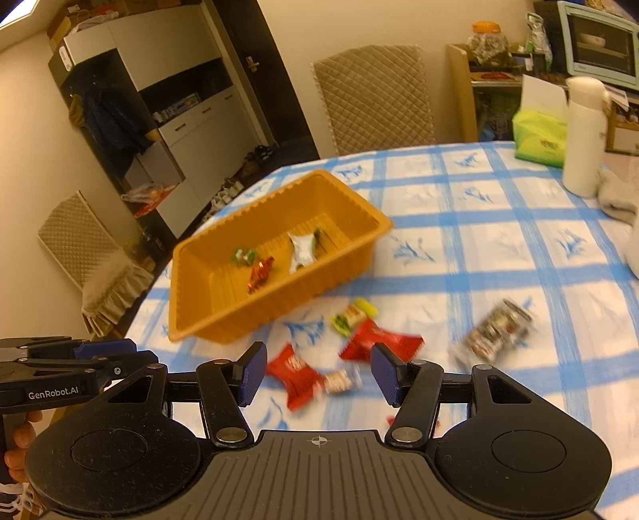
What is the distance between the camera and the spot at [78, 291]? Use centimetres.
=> It's about 157 cm away.
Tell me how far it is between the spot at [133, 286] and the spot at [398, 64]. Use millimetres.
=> The distance is about 1742 mm.
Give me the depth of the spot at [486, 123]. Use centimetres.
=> It's about 95 cm away.
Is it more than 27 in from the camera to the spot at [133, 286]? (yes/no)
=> Yes
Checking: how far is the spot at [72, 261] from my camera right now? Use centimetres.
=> Looks like 148 cm.
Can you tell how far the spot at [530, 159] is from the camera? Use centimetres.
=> 40 cm, roughly.
